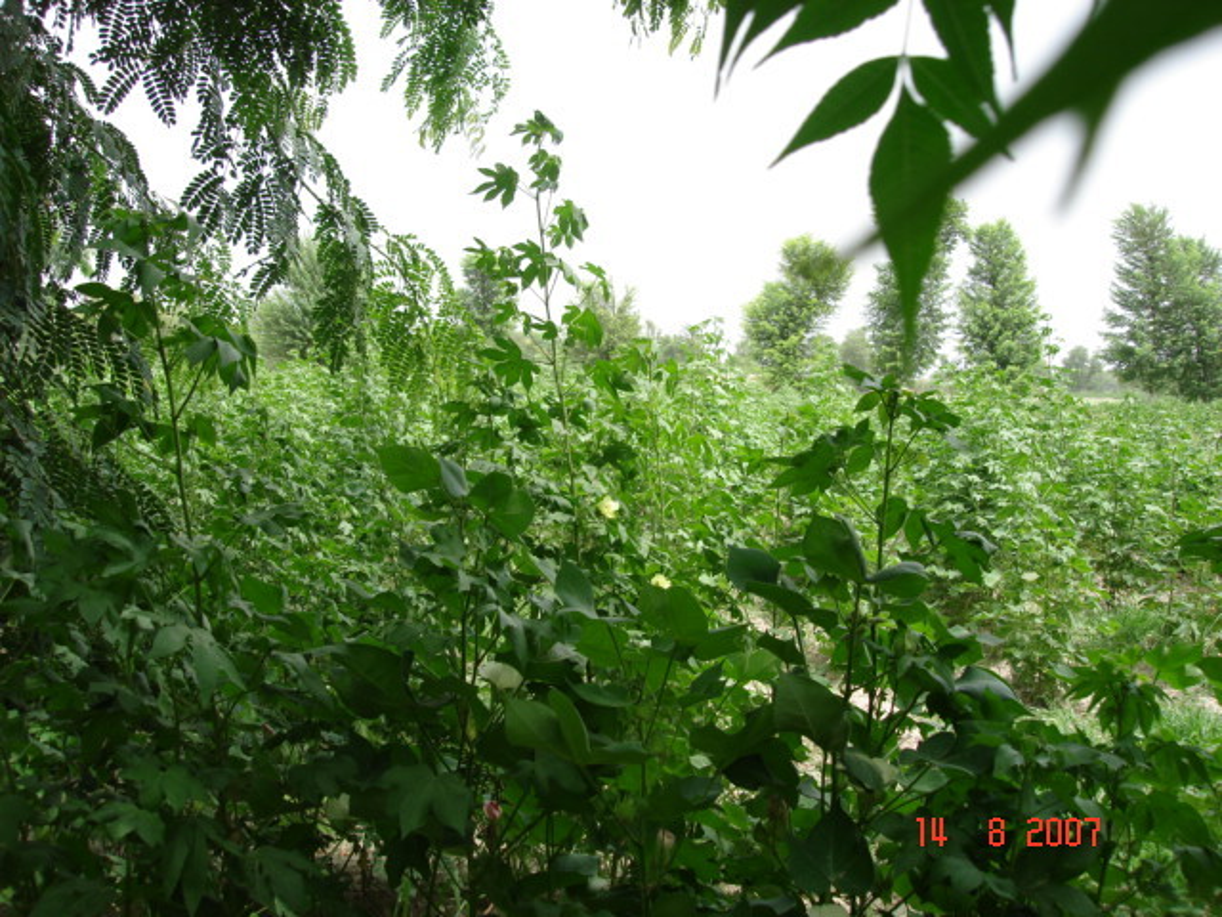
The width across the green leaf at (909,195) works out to 2.1 cm.
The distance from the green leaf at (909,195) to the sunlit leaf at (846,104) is 9.6 cm.
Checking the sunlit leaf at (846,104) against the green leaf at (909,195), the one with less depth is the green leaf.
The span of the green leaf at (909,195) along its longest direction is 6.9 cm.
